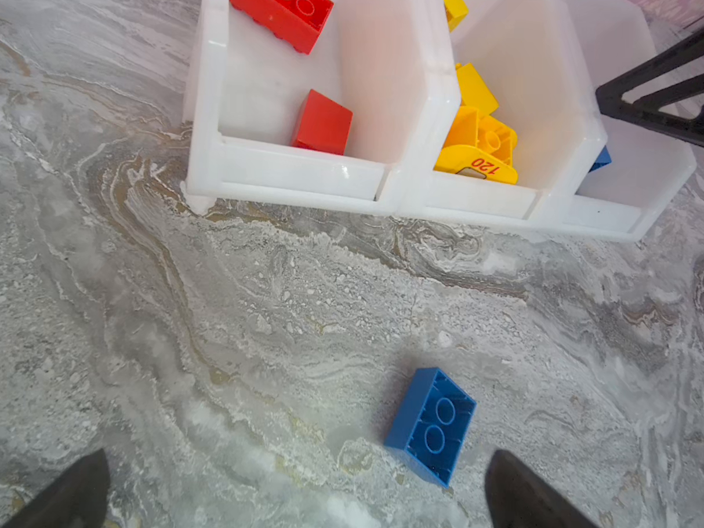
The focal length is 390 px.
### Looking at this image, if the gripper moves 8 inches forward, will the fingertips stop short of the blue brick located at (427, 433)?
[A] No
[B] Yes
[A] No

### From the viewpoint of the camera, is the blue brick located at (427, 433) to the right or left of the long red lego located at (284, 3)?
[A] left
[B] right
[B] right

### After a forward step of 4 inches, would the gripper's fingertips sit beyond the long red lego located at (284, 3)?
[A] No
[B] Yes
[A] No

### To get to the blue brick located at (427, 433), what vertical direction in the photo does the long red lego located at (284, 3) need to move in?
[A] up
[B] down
[B] down

